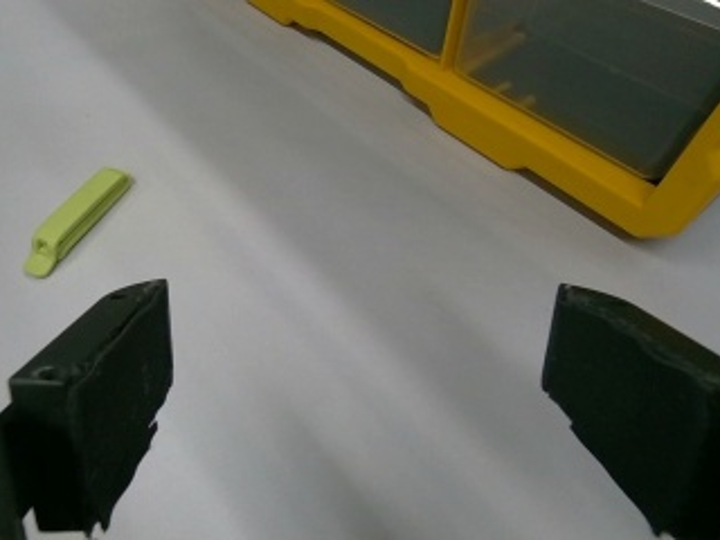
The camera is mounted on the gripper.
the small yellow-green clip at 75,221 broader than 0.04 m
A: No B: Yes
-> A
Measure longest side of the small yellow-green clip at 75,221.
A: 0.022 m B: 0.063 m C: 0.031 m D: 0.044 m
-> B
